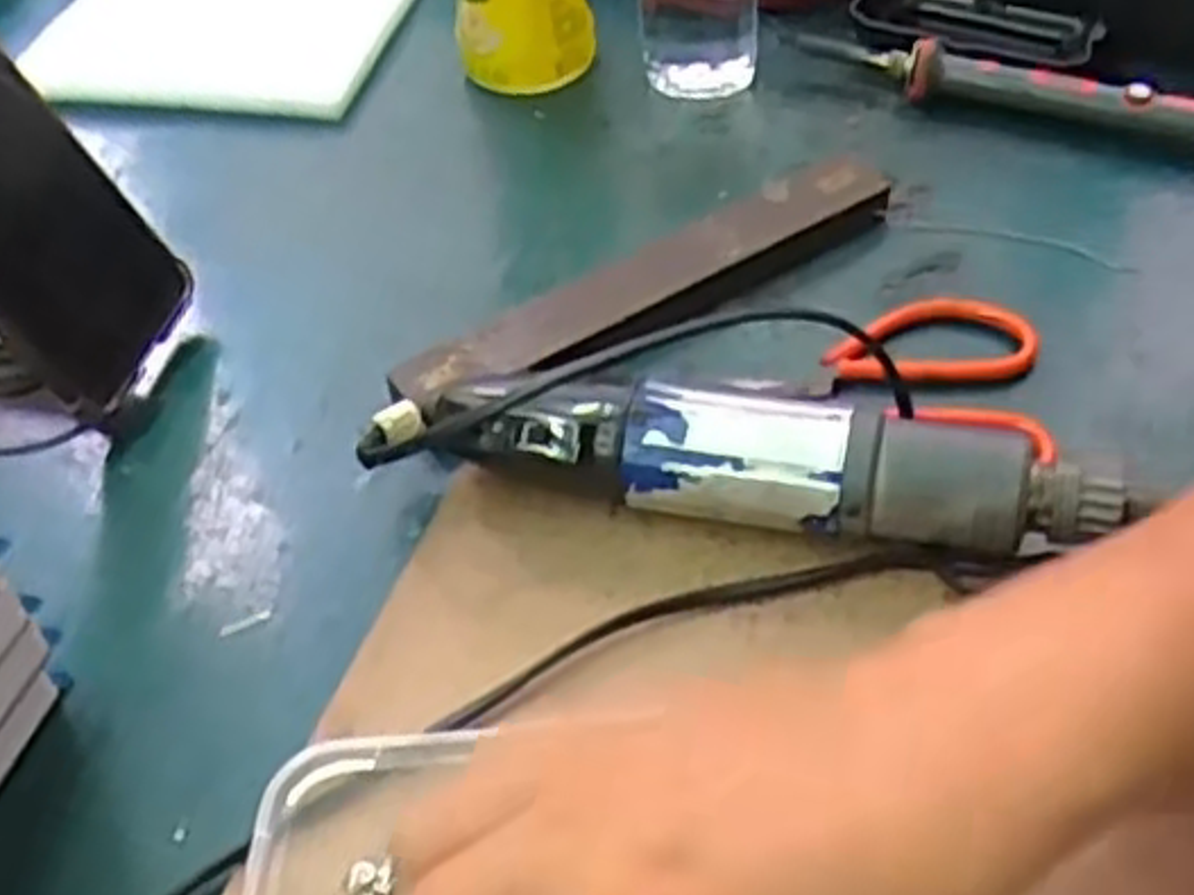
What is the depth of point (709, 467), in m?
0.395
